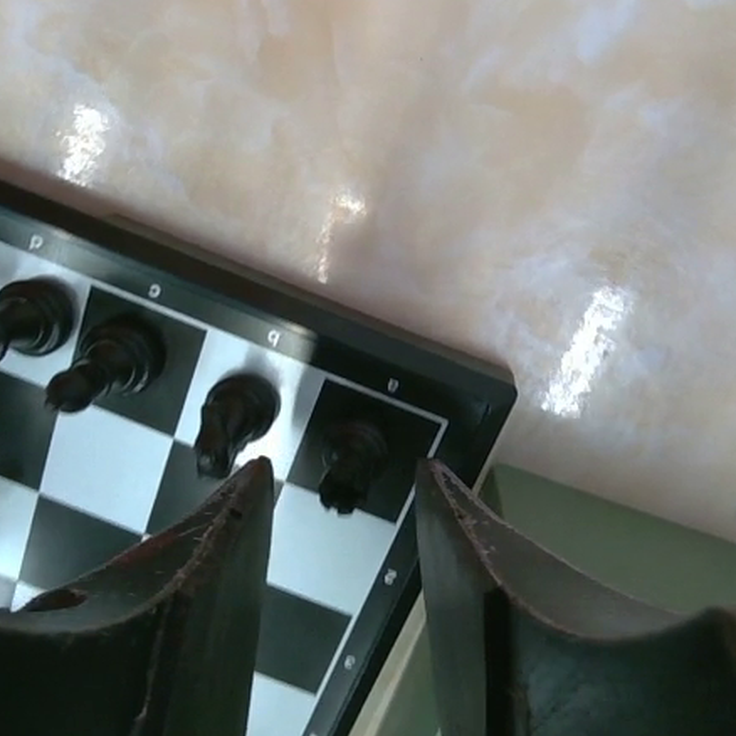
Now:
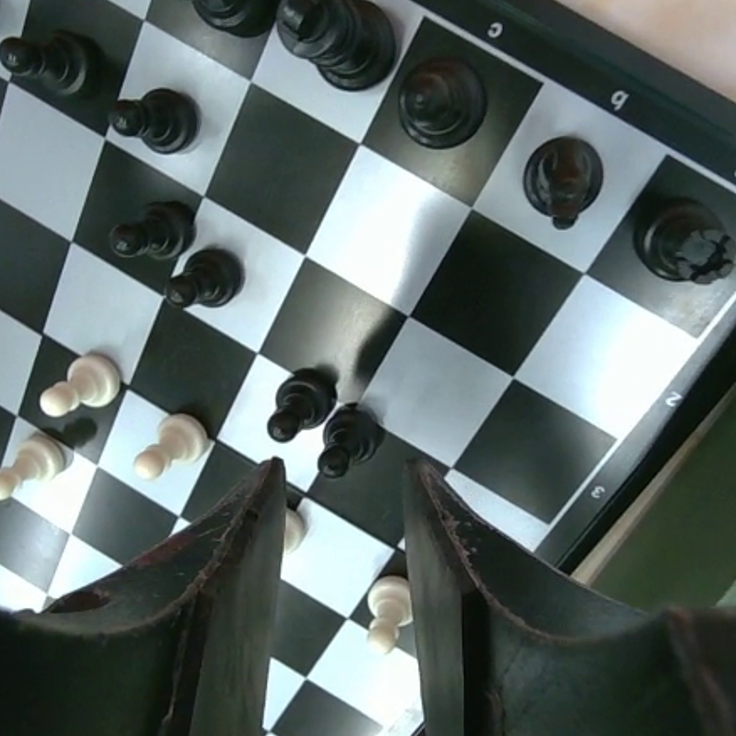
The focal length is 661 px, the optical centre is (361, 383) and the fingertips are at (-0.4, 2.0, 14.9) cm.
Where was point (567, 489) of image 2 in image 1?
[322, 664]
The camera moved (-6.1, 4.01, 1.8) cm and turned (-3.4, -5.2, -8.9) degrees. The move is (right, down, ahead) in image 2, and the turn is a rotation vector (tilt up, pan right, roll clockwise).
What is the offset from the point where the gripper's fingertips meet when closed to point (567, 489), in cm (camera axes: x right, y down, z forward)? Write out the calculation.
In image 1: (322, 664)
Lens distortion: small
Corrected for the turn = (322, 664) rotated by (3.4, 5.2, 8.9) degrees = (343, 613)
Disparity in x = 343 − 567 = -224 px
Pixels from centre = 343 − 361 = -18 px
Depth = (focal length × move right − pixels from centre × move ahead) / disparity = (661 × (-6.1) − (-18) × 1.8) / (-224) = (-4032.1 − (-32.4)) / (-224) = -3999.7 / (-224) = 17.9 cm
Right of the camera = (x − centre x) × depth / focal length = (567 − 361) × 17.9 / 661 = 5.6 cm
Down from the camera = (y − centre y) × depth / focal length = (489 − 383) × 17.9 / 661 = 2.9 cm
Offset = (right, down, depth) − fingertips = (5.6, 2.9, 17.9) − (-0.4, 2.0, 14.9) = (6.0, 0.9, 3.0) cm
Between the fingers? no
